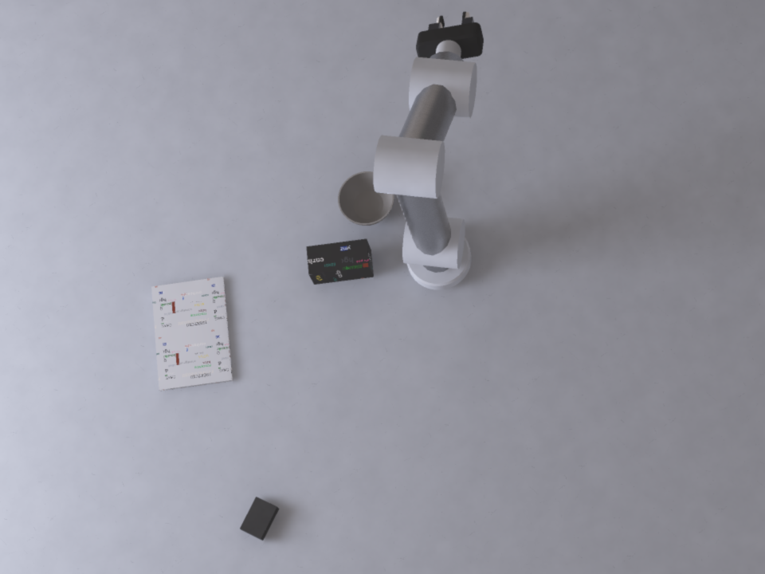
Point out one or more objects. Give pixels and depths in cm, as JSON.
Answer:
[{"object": "book", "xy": [191, 333], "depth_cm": 380.0}, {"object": "box", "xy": [259, 518], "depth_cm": 365.4}]

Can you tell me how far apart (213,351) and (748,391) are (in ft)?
3.594

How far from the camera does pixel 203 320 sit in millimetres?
3806

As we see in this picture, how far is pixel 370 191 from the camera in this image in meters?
3.849

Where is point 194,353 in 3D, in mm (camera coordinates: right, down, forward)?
(-391, 139, 3786)

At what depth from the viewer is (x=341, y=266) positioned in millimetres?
3735

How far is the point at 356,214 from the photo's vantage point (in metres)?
3.837

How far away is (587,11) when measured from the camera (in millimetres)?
3917

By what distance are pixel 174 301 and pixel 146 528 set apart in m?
0.480

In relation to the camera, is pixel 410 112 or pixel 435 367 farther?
pixel 435 367

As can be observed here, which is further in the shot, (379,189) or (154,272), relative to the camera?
(154,272)

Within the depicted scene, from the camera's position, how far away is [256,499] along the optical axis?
12.029 ft

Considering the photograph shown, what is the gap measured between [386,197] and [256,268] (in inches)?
12.35

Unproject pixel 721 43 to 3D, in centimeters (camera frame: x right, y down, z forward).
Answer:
(72.0, -51.7, 385.9)

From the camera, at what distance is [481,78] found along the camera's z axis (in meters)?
3.900

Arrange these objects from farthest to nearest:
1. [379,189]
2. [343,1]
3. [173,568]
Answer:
[343,1], [173,568], [379,189]

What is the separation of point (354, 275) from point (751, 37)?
3.229 ft

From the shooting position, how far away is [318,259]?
12.290 feet
